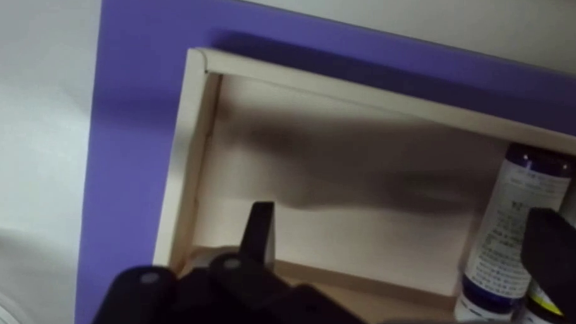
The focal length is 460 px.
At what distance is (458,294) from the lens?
0.199m

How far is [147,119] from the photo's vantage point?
185mm

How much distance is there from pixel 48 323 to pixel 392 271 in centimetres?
15.4

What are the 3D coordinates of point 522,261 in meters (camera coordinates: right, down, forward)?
(0.082, 0.035, 0.157)

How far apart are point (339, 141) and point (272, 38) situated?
1.84 inches

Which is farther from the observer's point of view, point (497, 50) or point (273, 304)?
point (497, 50)

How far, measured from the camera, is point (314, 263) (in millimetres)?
197

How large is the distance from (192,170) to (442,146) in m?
0.097

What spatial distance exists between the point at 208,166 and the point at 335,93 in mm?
62

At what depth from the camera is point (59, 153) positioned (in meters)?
0.191

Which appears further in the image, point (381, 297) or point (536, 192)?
point (381, 297)

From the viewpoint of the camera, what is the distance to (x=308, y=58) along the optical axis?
17.7 centimetres

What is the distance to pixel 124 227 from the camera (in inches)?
7.75

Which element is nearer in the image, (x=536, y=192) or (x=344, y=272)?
(x=536, y=192)

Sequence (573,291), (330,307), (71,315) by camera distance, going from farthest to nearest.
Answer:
(71,315) → (573,291) → (330,307)

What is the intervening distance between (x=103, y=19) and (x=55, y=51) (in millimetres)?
23

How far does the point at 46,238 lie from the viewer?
0.659 ft

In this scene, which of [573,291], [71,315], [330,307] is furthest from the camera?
[71,315]

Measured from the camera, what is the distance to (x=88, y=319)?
20.9cm

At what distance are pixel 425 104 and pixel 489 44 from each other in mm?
46

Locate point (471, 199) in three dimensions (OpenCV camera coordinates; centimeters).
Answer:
(7.6, 1.6, 18.8)

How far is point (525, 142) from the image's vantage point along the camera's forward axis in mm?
157

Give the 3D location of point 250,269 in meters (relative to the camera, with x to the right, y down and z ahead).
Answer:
(-0.009, 0.026, 0.114)
